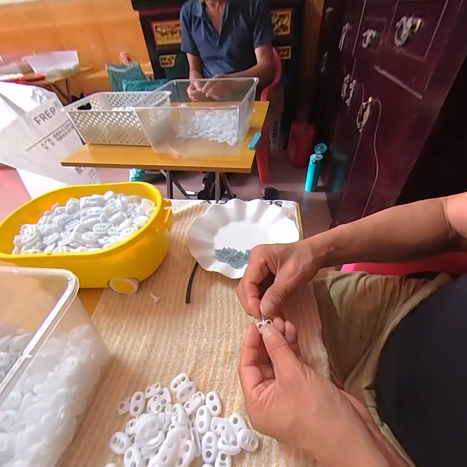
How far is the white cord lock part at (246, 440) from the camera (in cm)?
23.2
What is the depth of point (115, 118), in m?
0.747
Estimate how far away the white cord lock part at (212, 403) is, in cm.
25.6
